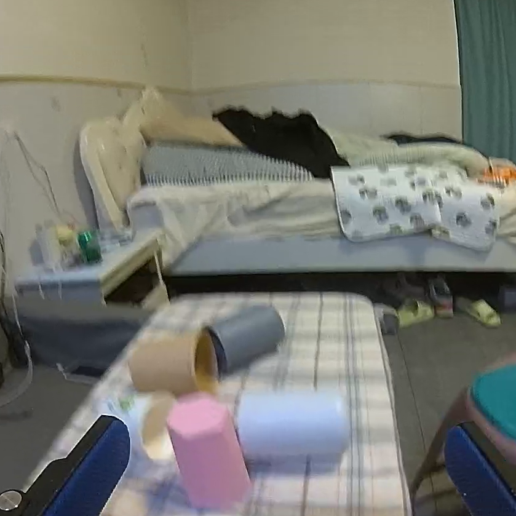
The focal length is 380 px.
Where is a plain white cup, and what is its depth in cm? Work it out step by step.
Position in the image: (293, 425)
Edges: (291, 389), (294, 459)
Span in the image = sqrt((294 - 291)^2 + (459 - 389)^2) = 70 px
Real span ≈ 6.6 cm
Distance = focal length * real span / span in the image = 380 * 6.6 / 70 = 35.8 cm
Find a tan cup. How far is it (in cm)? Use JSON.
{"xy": [169, 368], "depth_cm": 41.3}
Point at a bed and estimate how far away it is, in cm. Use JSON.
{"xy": [258, 254], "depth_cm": 149.2}
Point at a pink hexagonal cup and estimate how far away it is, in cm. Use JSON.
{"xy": [208, 451], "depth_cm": 28.3}
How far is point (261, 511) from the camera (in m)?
0.309
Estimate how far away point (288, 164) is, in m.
1.520
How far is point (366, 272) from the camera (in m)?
1.692
